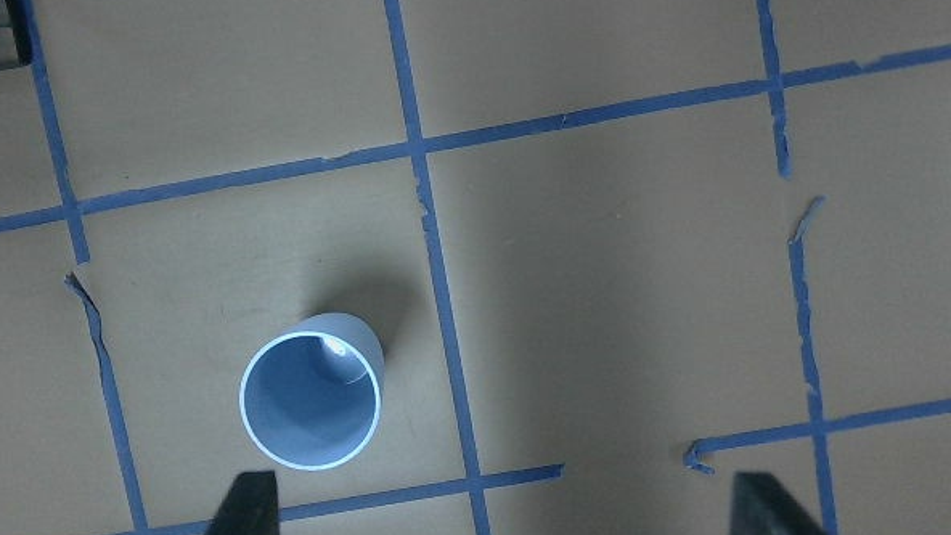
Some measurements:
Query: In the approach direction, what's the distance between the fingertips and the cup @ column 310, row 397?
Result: 32.2 centimetres.
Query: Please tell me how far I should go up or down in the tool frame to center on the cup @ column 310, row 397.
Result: Down by 9.5 centimetres.
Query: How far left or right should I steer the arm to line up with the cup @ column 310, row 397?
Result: Left by 10.1 centimetres.
